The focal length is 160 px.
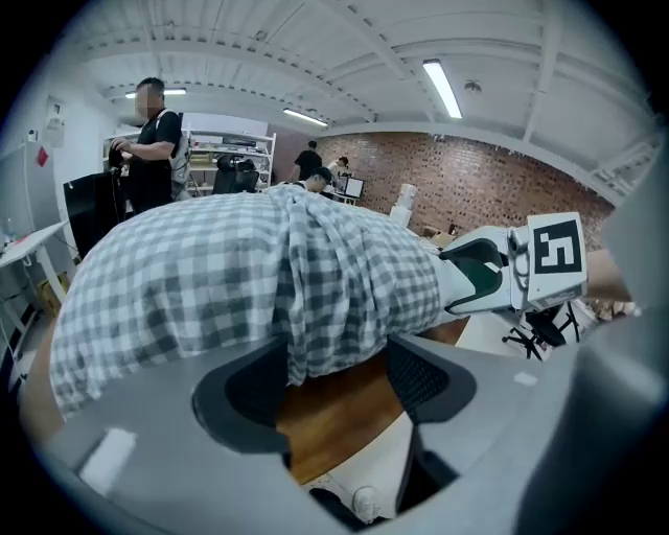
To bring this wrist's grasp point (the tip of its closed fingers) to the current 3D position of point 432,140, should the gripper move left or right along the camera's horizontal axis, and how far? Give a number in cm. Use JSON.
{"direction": "right", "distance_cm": 175.4}

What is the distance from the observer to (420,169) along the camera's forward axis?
2494 millimetres

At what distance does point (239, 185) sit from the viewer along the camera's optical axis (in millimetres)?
2261

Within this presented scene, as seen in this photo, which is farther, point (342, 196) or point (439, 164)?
point (342, 196)

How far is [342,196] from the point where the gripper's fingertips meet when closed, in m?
3.612

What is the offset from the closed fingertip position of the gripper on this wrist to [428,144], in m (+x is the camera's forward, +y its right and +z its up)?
(2.157, 1.697, 2.200)

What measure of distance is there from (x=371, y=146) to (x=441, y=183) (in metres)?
1.770

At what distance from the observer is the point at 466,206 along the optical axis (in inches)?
82.19

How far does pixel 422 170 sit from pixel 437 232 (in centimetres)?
122.3

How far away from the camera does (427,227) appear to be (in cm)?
239.9

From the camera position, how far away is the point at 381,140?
2.880 metres

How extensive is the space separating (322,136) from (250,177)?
299.1 centimetres

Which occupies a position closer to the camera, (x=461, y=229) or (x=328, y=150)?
(x=461, y=229)

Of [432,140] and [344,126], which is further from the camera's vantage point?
[344,126]

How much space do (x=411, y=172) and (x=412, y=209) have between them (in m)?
0.713

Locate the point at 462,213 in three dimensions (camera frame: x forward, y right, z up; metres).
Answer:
(2.158, 2.113, 0.801)

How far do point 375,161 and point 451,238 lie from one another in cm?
225.6

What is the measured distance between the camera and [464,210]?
2.126 m

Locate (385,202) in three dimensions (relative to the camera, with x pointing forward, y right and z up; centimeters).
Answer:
(313.3, 105.8, 125.4)

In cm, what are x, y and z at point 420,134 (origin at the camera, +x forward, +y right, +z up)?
(229.3, 161.7, 240.6)

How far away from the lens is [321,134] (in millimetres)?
3948

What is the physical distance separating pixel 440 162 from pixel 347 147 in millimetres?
2290

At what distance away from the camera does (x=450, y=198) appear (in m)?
2.252

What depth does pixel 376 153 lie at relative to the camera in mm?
3021
